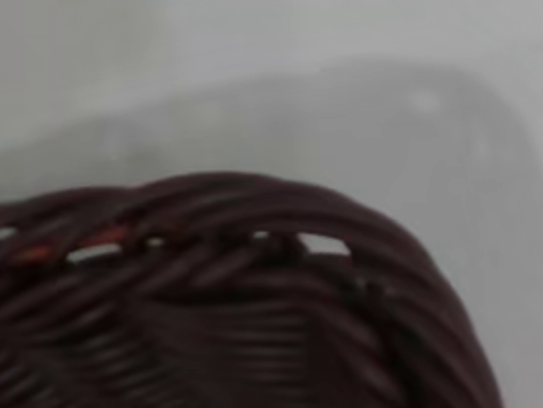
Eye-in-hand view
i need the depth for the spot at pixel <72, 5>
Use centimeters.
31.6
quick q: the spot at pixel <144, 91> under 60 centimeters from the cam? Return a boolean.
true
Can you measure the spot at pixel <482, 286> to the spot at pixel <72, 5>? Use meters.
0.124
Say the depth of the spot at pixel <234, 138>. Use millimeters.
310
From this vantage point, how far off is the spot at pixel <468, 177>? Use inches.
12.0
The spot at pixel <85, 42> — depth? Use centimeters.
31.5
